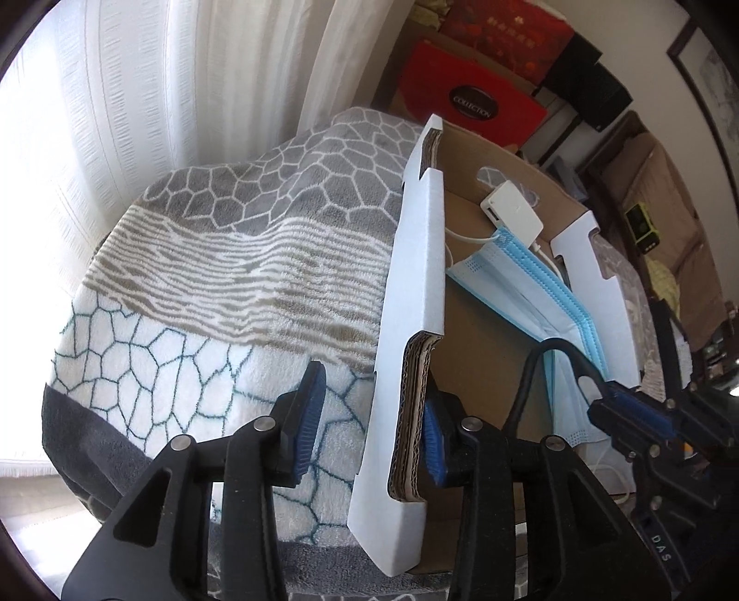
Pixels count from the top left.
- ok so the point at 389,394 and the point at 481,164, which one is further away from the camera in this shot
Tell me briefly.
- the point at 481,164
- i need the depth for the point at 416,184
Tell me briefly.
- Estimated at 15.7cm.
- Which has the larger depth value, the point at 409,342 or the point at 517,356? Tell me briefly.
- I think the point at 517,356.
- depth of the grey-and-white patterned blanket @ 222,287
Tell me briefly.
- 18.3cm.
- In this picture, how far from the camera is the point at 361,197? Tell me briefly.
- The point at 361,197 sits about 19.8cm away.
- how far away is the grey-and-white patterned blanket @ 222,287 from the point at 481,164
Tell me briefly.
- Somewhere around 22.1cm.
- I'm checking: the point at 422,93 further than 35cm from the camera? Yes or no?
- yes
